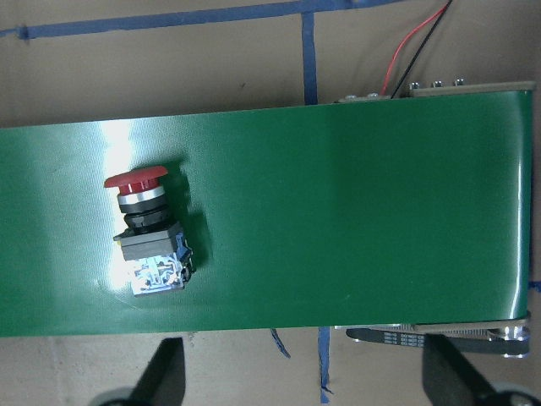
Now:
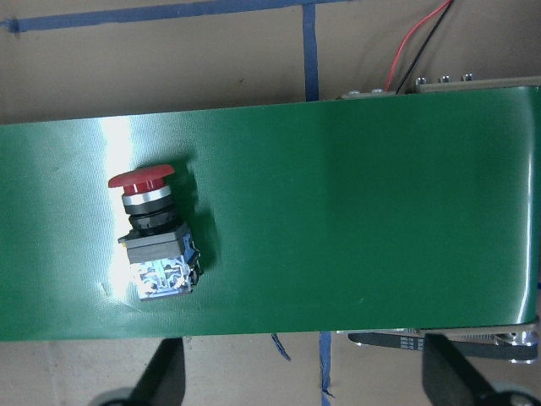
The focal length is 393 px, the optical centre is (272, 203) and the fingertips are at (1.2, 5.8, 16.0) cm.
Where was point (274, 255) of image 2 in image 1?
[266, 254]
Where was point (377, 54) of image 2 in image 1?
[373, 60]
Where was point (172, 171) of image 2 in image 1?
[165, 172]
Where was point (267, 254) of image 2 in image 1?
[258, 253]
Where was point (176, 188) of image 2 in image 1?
[169, 188]
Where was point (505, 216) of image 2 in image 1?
[500, 214]
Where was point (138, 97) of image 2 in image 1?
[142, 101]
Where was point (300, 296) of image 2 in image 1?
[296, 292]
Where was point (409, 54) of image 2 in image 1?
[404, 60]
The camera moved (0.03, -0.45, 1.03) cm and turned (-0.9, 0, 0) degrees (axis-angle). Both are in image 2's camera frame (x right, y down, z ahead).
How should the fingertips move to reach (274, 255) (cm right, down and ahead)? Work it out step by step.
In image 1: (266, 254)
Lens distortion: small
Corrected for the turn = (266, 254) rotated by (0.9, 0, 0) degrees = (266, 248)
Shift in x = 266 - 274 = -8 px, too small to triangulate
Depth by eye ≈ 25.9 cm
Right of the camera = (x - centre x) * depth / focal length = (274 - 272) * 25.9 / 393 = 0.1 cm
Down from the camera = (y - centre y) * depth / focal length = (255 - 203) * 25.9 / 393 = 3.4 cm
Offset = (right, down, depth) - fingertips = (0.1, 3.4, 25.9) - (1.2, 5.8, 16.0) = (-1.1, -2.4, 9.9) cm
Between the fingers? no
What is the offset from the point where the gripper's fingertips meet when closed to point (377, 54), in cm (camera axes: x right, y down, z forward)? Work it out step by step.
In image 1: (373, 60)
Lens distortion: small
Corrected for the turn = (373, 60) rotated by (0.9, 0, 0) degrees = (374, 53)
Shift in x = 374 - 377 = -3 px, too small to triangulate
Depth by eye ≈ 30.0 cm
Right of the camera = (x - centre x) * depth / focal length = (377 - 272) * 30.0 / 393 = 8.0 cm
Down from the camera = (y - centre y) * depth / focal length = (54 - 203) * 30.0 / 393 = -11.4 cm
Offset = (right, down, depth) - fingertips = (8.0, -11.4, 30.0) - (1.2, 5.8, 16.0) = (6.8, -17.2, 14.0) cm
Between the fingers? no
